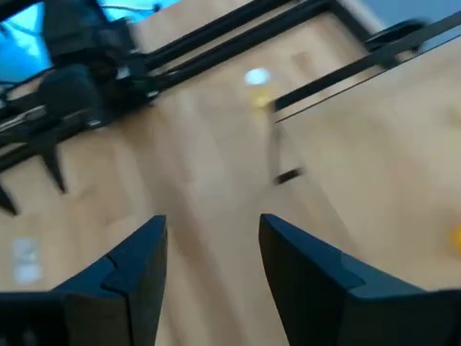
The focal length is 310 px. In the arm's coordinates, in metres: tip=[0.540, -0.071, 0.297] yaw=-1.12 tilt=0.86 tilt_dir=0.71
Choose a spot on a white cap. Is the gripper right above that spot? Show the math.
White cap: at (257, 76)
Spot straight below the gripper: (270, 296)
Error right in the picture ≈ 0.019 m, ignoring height (the point only appears left of the landing spot because of the viewpoint)
Error up in the picture ≈ 0.269 m
Picture right, in the arm's axes = (cos(yaw), sin(yaw)) = (cos(-1.12), sin(-1.12)) = (0.436, -0.900)
Picture up, in the arm's axes = (-sin(yaw), cos(yaw)) = (0.900, 0.436)
Move = error right · picture right + error up · picture up = 0.019 · (0.436, -0.900) + 0.269 · (0.900, 0.436) = (0.250, 0.100) m
Target = tip + move = (0.540, -0.071) + (0.250, 0.100) = (0.790, 0.029) m
Distance to move = √(0.250² + 0.100²) = 0.269 m
Lined up (within 0.02 m)? 0.269 ≥ 0.02, so no
